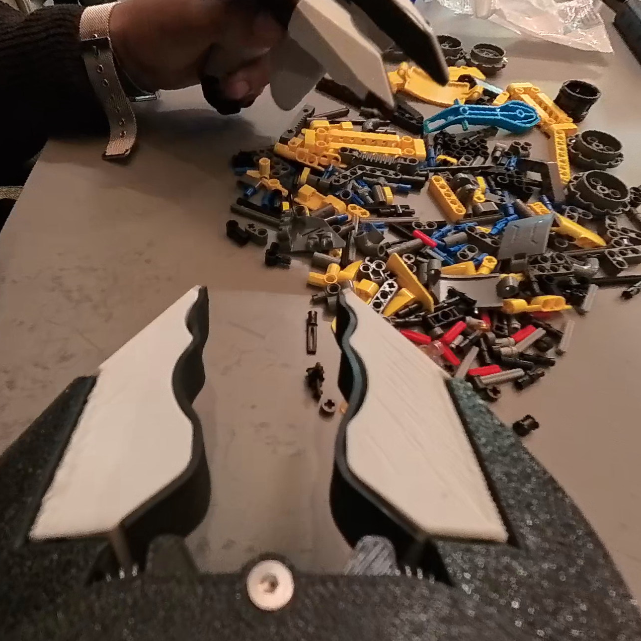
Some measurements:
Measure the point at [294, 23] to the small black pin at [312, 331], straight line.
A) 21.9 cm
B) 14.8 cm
B
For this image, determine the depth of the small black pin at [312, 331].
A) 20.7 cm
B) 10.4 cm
A
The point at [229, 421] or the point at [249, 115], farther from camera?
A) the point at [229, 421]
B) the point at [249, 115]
B
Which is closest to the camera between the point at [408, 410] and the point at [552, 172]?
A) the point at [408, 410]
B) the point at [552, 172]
A
